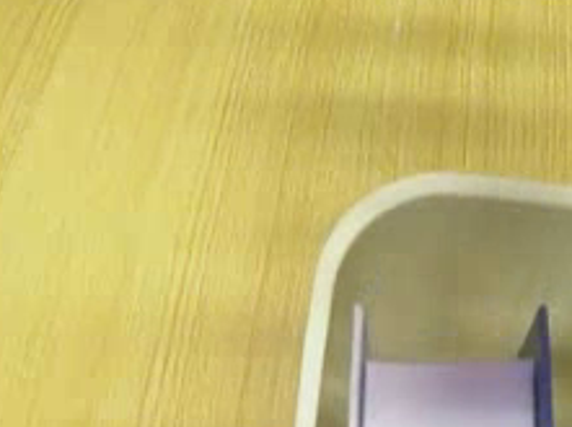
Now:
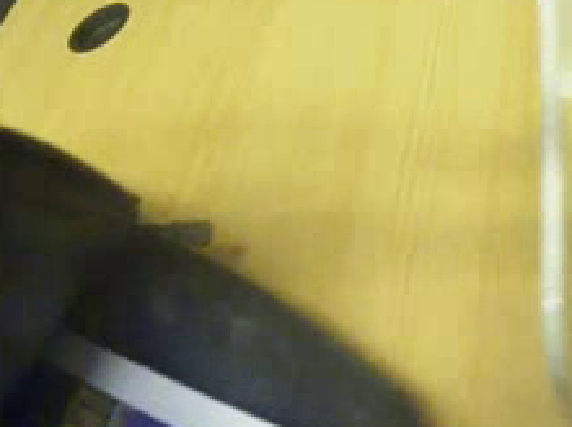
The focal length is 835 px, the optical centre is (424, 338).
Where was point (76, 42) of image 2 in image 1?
out of view
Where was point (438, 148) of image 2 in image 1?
out of view
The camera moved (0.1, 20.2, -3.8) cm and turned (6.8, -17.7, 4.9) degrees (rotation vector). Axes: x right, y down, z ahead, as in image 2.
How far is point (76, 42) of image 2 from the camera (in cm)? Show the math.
Same point in image 1: out of view, so can't triangulate
Depth by eye ≈ 57.8 cm
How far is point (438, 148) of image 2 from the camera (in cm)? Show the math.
Same point in image 1: out of view, so can't triangulate
Depth by eye ≈ 40.5 cm
